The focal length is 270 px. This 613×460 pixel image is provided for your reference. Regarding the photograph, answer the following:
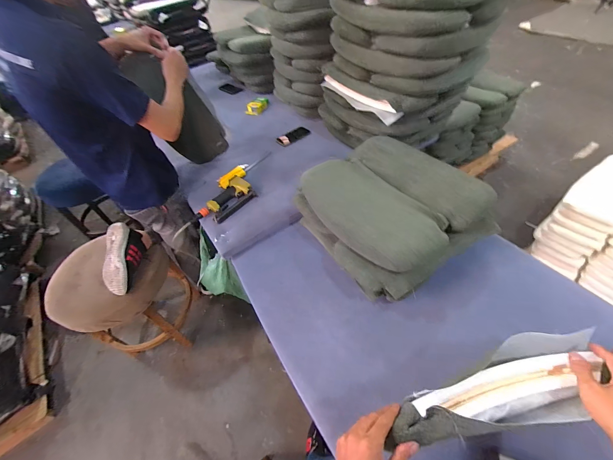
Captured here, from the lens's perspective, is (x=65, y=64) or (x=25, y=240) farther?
(x=25, y=240)

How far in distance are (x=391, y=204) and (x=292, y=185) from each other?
0.468 meters

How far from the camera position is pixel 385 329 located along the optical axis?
694mm

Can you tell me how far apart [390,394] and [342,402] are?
0.112 metres

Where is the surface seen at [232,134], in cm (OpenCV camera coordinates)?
(-32.4, -41.7, 117.7)

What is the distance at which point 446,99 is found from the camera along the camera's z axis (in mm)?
1008

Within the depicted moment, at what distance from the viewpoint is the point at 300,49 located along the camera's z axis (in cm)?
120.2

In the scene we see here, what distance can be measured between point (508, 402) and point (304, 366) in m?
0.425

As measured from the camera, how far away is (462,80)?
38.37 inches

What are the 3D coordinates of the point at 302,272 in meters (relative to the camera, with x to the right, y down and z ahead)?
(-0.012, 0.124, 0.791)

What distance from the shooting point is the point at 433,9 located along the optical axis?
2.359 ft

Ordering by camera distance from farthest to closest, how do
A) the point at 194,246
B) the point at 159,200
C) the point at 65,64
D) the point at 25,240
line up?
the point at 25,240
the point at 194,246
the point at 159,200
the point at 65,64

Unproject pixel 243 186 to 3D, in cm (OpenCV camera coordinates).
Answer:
(-24.1, -16.4, 102.9)

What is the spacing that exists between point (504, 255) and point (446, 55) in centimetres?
64.1

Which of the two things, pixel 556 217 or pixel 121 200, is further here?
pixel 556 217

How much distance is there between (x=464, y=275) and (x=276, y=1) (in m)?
1.291

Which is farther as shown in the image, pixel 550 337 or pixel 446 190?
pixel 446 190

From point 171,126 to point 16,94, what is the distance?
0.330 metres

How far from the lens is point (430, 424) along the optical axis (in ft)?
1.268

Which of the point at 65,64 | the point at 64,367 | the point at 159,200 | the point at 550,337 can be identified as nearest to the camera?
the point at 550,337

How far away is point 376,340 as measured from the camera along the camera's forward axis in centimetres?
68.5

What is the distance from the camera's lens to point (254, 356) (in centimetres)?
142.7

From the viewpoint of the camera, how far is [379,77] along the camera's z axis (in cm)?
92.5
